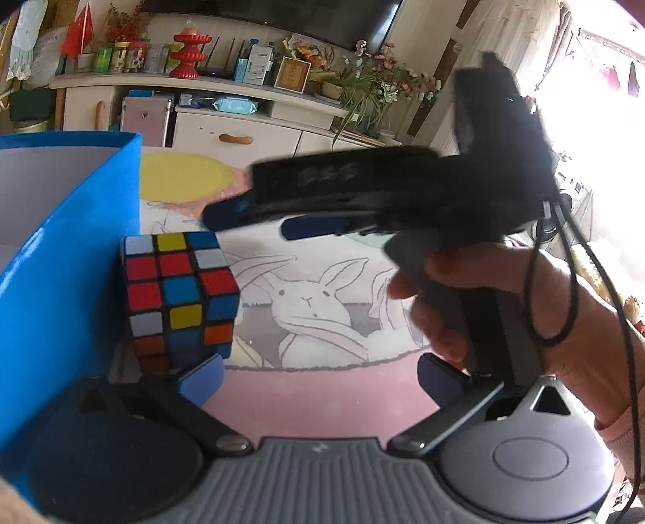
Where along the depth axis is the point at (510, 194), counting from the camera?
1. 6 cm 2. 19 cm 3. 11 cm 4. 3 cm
3.
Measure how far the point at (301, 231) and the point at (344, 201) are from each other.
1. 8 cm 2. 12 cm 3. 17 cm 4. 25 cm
2.
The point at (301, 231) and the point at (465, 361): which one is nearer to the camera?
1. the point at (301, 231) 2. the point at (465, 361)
2.
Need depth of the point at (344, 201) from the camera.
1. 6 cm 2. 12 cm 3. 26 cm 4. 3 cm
2.
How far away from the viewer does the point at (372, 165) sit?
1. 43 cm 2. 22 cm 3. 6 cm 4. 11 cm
4.
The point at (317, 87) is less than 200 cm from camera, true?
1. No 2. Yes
2.
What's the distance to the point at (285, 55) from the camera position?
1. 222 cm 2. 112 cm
2.
